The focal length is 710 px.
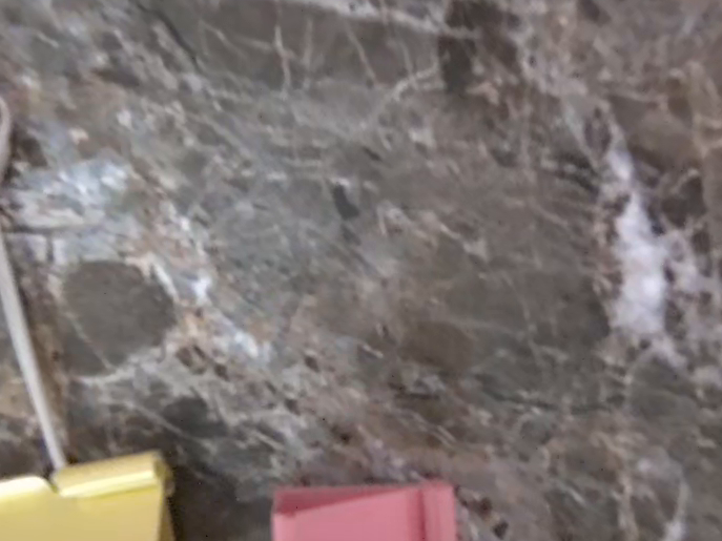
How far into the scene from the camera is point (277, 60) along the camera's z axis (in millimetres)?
111

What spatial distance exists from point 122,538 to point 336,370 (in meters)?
0.036

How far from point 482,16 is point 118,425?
0.079m

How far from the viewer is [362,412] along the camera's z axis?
10.4 centimetres

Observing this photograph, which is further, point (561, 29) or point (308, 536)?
point (561, 29)

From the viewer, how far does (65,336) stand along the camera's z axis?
0.108 metres

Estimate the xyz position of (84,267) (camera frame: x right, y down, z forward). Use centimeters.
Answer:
(-4.1, 0.0, 10.9)

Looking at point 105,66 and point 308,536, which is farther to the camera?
point 105,66

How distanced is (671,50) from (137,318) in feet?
0.291

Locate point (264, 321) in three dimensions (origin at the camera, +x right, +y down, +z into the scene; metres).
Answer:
(-0.014, 0.008, 0.106)

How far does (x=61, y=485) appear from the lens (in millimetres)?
98

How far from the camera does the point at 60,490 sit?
9.9cm

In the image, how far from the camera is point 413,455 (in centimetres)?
10.2

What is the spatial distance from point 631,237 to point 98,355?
8.1cm

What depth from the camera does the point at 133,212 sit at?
11.0 cm

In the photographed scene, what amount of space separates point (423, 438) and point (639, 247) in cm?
4.2

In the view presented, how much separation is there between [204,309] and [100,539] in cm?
3.3

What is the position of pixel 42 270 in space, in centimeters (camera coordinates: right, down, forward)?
(-4.7, 0.1, 11.0)

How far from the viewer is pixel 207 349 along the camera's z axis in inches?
4.19

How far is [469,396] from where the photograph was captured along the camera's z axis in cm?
10.3
